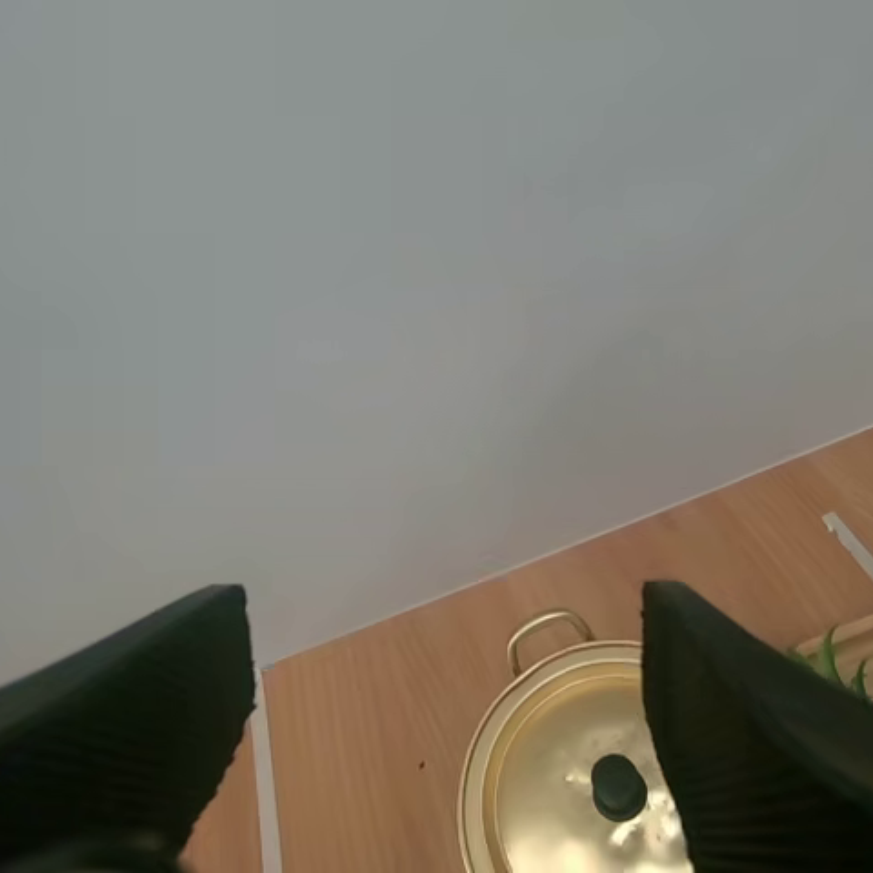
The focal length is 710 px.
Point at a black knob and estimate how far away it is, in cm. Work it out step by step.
Location: (619, 786)
Edge pixels: (619, 755), (619, 821)
Size in pixels = 821 - 755 = 66 px
True size ≈ 3.3 cm
Depth = focal length × true size / size in pixels = 710 × 3.3 / 66 = 35.5 cm
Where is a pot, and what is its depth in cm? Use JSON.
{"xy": [562, 786], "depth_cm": 37.1}
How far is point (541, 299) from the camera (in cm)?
37.7
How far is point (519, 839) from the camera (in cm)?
36.1
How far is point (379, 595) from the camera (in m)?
0.521
